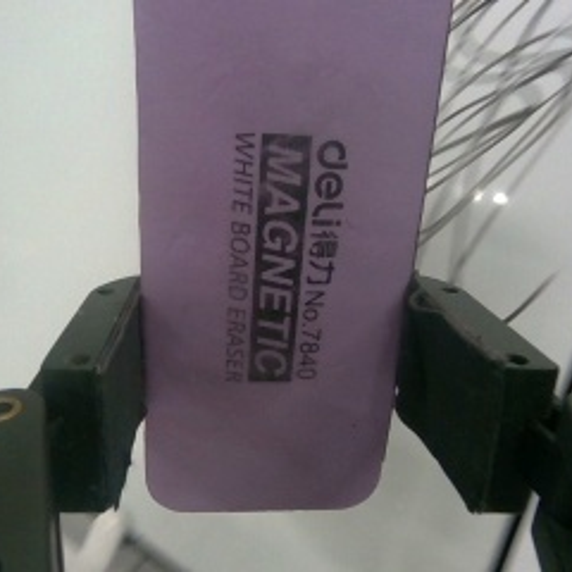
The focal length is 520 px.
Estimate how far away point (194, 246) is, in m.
0.088
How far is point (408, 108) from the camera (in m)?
0.080
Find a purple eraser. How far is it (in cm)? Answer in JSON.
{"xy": [291, 84], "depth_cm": 7.9}
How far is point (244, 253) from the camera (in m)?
0.088
